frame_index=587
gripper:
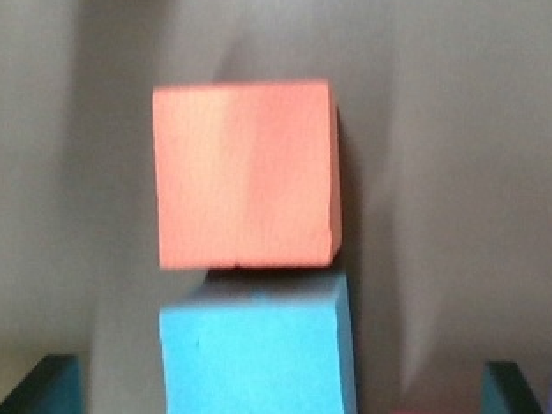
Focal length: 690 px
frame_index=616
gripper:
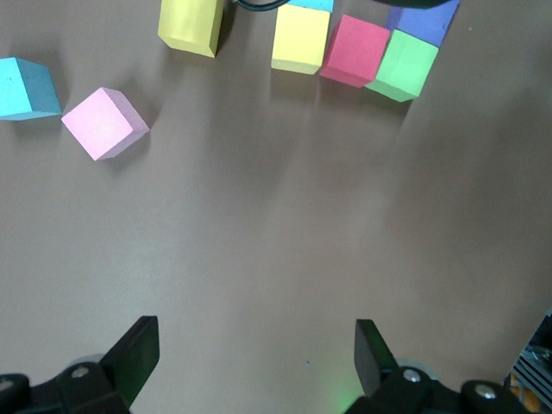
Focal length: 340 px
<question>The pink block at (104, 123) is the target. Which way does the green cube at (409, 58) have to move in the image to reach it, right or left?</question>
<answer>Left.</answer>
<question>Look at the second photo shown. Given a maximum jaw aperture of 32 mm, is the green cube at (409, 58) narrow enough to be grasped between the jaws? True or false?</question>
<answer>False.</answer>
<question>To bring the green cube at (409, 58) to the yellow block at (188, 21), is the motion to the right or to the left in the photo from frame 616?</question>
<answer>Left.</answer>
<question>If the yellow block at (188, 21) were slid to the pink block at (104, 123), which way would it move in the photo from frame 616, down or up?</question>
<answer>Down.</answer>
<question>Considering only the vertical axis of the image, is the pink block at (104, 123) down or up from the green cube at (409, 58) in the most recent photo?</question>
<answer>Down.</answer>
